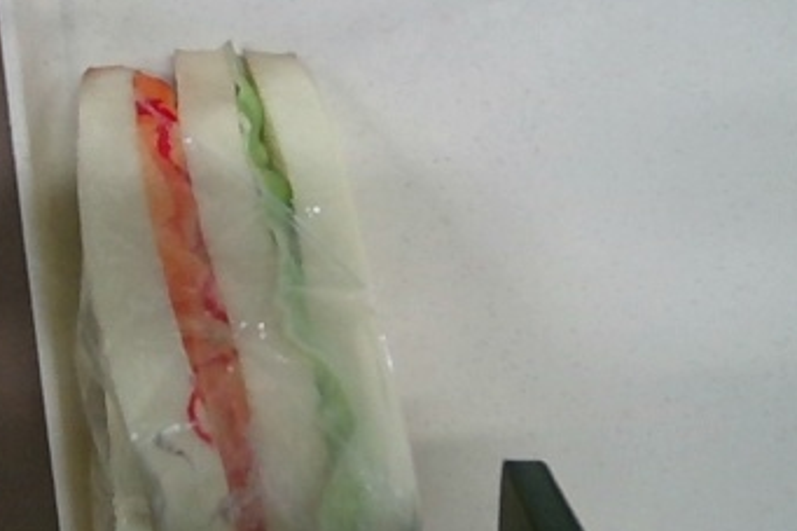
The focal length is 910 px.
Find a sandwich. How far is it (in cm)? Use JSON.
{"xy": [244, 408], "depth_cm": 14.2}
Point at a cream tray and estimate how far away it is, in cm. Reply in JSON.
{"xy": [676, 78], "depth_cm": 19.8}
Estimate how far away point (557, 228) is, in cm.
20.2
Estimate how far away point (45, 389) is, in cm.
19.7
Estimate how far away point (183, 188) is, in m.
0.158
